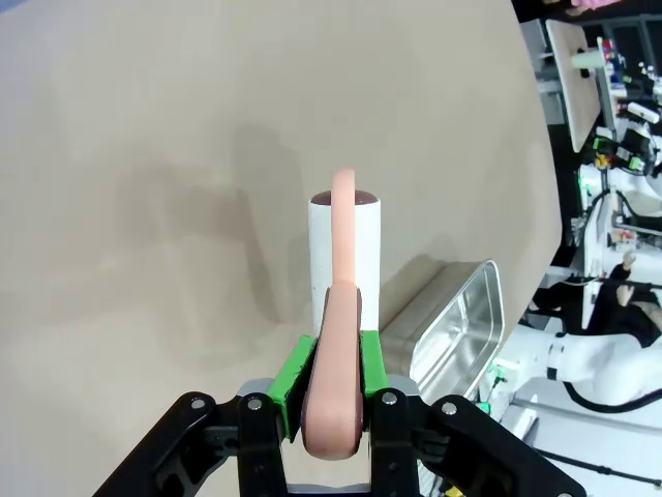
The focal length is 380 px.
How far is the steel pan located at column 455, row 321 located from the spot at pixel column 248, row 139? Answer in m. ~0.339m
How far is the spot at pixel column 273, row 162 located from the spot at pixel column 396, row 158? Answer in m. ~0.143m
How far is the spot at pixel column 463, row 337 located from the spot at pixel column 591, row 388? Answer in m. ~0.471m
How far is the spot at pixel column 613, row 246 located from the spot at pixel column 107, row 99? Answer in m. ~2.835m
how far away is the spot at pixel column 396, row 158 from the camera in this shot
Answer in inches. 14.2in.
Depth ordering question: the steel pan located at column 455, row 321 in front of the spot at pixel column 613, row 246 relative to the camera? yes
